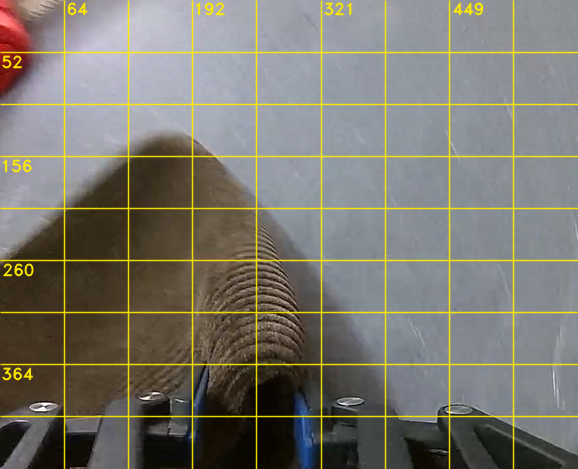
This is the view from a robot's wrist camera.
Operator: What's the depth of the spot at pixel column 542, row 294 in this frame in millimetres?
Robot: 232 mm
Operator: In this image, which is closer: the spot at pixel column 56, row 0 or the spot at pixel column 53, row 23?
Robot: the spot at pixel column 53, row 23
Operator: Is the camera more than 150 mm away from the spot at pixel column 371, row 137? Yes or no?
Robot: yes
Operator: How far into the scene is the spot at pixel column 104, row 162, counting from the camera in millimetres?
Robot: 486 mm
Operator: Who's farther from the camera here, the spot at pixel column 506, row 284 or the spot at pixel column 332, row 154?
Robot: the spot at pixel column 332, row 154
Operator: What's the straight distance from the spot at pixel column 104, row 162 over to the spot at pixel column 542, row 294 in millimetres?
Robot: 424 mm
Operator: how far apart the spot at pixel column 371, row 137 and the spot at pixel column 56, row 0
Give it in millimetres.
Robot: 1324 mm
